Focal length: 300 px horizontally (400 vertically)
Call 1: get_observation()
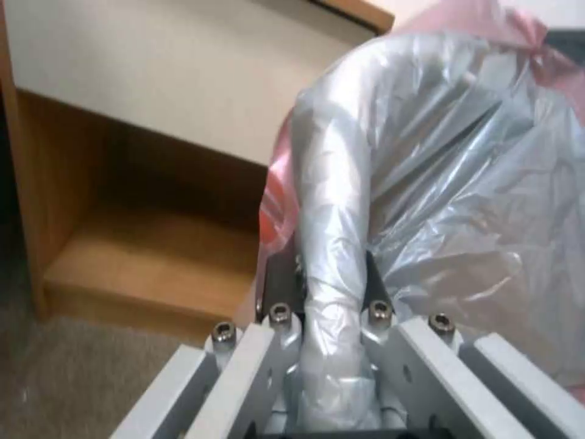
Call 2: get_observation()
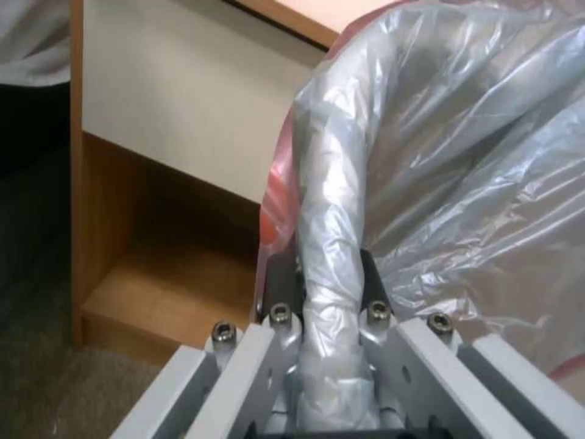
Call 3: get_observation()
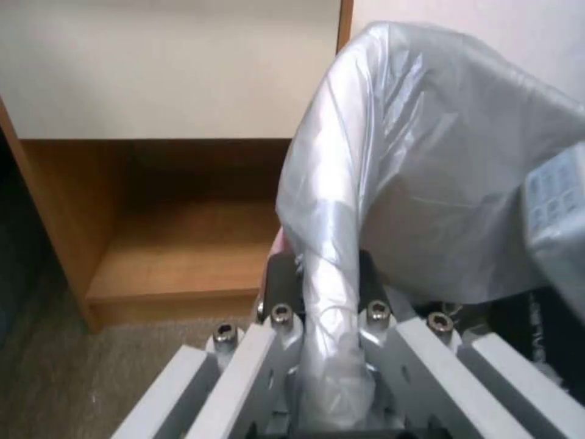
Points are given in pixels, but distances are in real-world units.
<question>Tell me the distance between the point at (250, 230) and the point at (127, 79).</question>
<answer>The point at (250, 230) and the point at (127, 79) are 13.0 inches apart.</answer>
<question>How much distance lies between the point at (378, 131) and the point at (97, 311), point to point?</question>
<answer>Measured in 3D, the distance from the point at (378, 131) to the point at (97, 311) is 22.2 inches.</answer>
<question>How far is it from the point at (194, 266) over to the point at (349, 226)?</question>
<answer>Measured in 3D, the distance from the point at (194, 266) to the point at (349, 226) is 19.2 inches.</answer>
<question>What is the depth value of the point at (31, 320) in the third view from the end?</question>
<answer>From the lens, the point at (31, 320) in the third view from the end is about 18.1 inches away.</answer>
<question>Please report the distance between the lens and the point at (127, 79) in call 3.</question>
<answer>The point at (127, 79) in call 3 has a depth from the camera of 12.9 inches.</answer>
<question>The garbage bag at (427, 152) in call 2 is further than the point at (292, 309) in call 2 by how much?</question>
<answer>The garbage bag at (427, 152) in call 2 is farther from the camera than the point at (292, 309) in call 2 by 1.9 inches.</answer>
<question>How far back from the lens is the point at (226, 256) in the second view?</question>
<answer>Measured from the camera, the point at (226, 256) in the second view is 25.2 inches away.</answer>
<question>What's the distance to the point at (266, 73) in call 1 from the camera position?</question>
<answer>The z-distance from the camera to the point at (266, 73) in call 1 is 13.2 inches.</answer>
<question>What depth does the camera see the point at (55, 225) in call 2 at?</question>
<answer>The point at (55, 225) in call 2 lies at roughly 22.3 inches from the camera.</answer>
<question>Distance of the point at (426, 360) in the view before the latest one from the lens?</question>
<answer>The point at (426, 360) in the view before the latest one appears at a camera distance of 3.0 inches.</answer>
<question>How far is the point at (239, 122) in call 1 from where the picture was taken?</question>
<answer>The depth of the point at (239, 122) in call 1 is 14.0 inches.</answer>
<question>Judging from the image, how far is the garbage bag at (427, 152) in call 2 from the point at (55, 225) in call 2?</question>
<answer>The Euclidean distance from the garbage bag at (427, 152) in call 2 to the point at (55, 225) in call 2 measures 26.5 inches.</answer>
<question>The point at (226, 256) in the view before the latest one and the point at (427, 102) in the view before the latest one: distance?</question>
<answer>The Euclidean distance from the point at (226, 256) in the view before the latest one to the point at (427, 102) in the view before the latest one measures 21.8 inches.</answer>
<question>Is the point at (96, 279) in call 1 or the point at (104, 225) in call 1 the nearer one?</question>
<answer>Looking at the point at (96, 279) in call 1 and the point at (104, 225) in call 1, the camera sits closer to the point at (96, 279) in call 1.</answer>
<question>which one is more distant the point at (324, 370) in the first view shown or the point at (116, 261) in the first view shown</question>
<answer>Of the two, the point at (324, 370) in the first view shown and the point at (116, 261) in the first view shown, the farther is the point at (116, 261) in the first view shown.</answer>
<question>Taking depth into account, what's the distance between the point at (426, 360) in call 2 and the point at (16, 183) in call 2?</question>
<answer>The segment joining the point at (426, 360) in call 2 and the point at (16, 183) in call 2 has a length of 23.9 inches.</answer>
